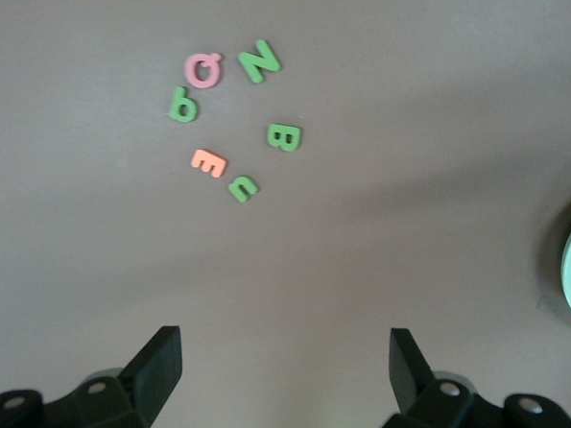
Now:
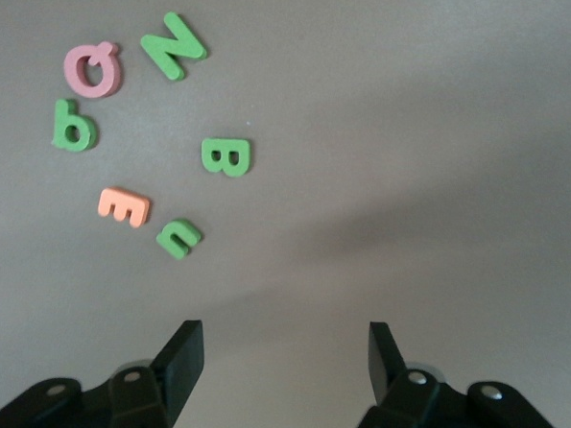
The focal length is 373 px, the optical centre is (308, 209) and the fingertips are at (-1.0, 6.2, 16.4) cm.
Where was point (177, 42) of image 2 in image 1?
[262, 59]
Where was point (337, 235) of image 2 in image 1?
[354, 200]
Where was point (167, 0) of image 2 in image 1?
[259, 31]
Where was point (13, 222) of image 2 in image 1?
[130, 165]
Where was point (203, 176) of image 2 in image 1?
[266, 148]
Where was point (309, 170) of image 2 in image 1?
[338, 152]
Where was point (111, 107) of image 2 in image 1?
[211, 96]
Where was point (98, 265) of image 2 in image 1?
[184, 200]
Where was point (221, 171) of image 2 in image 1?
[279, 146]
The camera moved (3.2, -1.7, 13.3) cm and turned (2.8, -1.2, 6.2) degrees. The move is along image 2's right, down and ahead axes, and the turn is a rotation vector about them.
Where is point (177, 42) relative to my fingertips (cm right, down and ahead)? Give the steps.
Same point in image 1: (262, 59)
Lens distortion: small
With the camera's turn undone = (262, 59) rotated by (-2.8, 1.2, -6.2) degrees = (256, 85)
Parallax in x = 256 - 177 = 79 px
Pixels from centre = 256 - 308 = -52 px
Depth = (focal length · move right - pixels from centre · move ahead) / parallax = (373 · 3.2 - (-52) · 13.3) / 79 = (1193.6 - (-691.6)) / 79 = 1885.2 / 79 = 23.9 cm
Right of the camera = (x - centre x) · depth / focal length = (177 - 308) · 23.9 / 373 = -8.4 cm
Down from the camera = (y - centre y) · depth / focal length = (42 - 209) · 23.9 / 373 = -10.7 cm
Offset = (right, down, depth) - fingertips = (-8.4, -10.7, 23.9) - (-1.0, 6.2, 16.4) = (-7.4, -16.9, 7.5) cm
Between the fingers? no
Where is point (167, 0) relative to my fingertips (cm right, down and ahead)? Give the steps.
Same point in image 1: (259, 31)
Lens distortion: small
With the camera's turn undone = (259, 31) rotated by (-2.8, 1.2, -6.2) degrees = (250, 59)
Parallax in x = 250 - 167 = 83 px
Pixels from centre = 250 - 308 = -58 px
Depth = (focal length · move right - pixels from centre · move ahead) / parallax = (373 · 3.2 - (-58) · 13.3) / 83 = (1193.6 - (-771.4)) / 83 = 1965 / 83 = 23.7 cm
Right of the camera ≈ -9.0 cm
Down from the camera ≈ -13.5 cm
Offset = (right, down, depth) - fingertips = (-9.0, -13.5, 23.7) - (-1.0, 6.2, 16.4) = (-8.0, -19.7, 7.3) cm
Between the fingers? no
